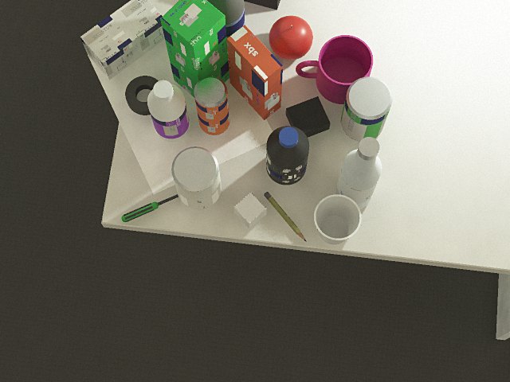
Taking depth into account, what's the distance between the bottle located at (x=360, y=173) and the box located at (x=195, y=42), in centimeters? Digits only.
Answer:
31
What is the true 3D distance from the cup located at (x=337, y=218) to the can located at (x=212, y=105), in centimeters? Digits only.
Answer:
28
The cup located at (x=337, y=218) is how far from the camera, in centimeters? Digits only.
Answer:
150
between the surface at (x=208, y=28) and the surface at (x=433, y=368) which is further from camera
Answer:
surface at (x=433, y=368)
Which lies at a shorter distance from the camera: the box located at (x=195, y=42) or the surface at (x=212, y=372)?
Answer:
box located at (x=195, y=42)
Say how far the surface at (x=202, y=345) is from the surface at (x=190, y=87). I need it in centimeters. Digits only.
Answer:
76
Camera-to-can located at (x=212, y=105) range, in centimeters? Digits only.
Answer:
142
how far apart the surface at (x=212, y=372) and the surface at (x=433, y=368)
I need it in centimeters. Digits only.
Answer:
50
